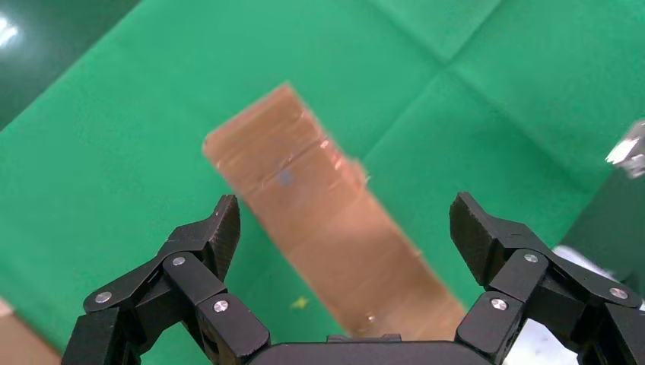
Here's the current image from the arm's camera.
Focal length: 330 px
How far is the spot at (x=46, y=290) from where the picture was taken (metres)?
~0.331 metres.
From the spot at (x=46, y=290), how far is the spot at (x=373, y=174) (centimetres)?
~36.1 centimetres.
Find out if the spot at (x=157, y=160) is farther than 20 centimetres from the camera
Yes.
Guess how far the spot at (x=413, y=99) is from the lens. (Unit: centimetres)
~38.8 centimetres.
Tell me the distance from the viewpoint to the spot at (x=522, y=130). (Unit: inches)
~16.0 inches.
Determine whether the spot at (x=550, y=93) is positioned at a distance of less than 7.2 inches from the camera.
No.
